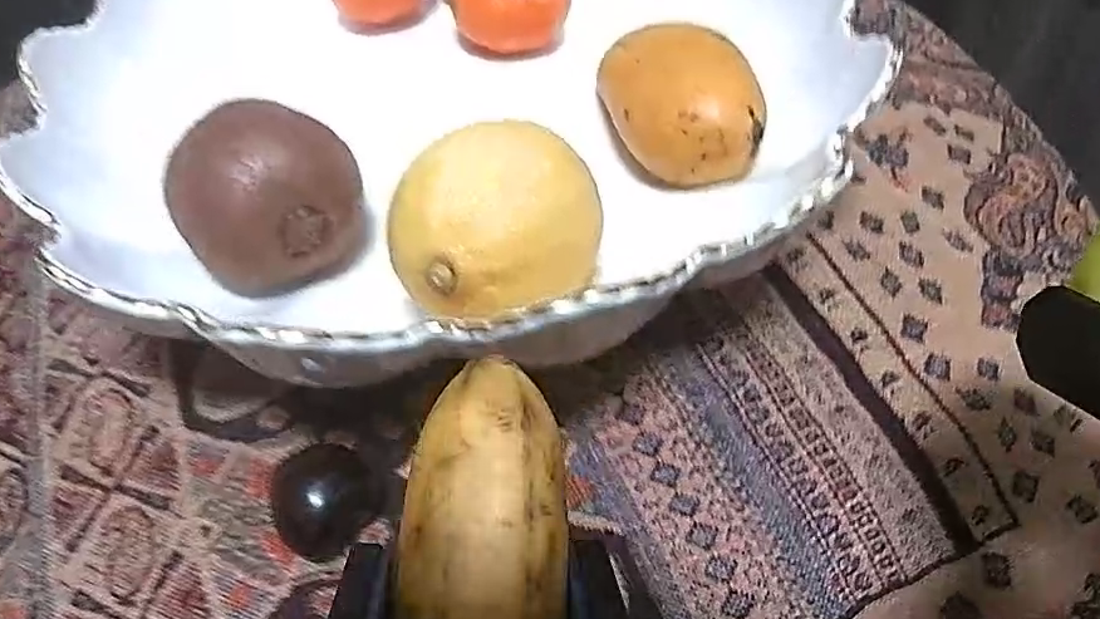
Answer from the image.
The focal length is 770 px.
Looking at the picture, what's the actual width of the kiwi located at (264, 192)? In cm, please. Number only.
5.4
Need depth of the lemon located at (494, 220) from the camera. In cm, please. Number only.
17.3
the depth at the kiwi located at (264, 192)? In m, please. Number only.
0.201
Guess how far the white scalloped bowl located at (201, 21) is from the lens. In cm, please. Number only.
28.0
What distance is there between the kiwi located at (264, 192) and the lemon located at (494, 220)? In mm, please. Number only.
69
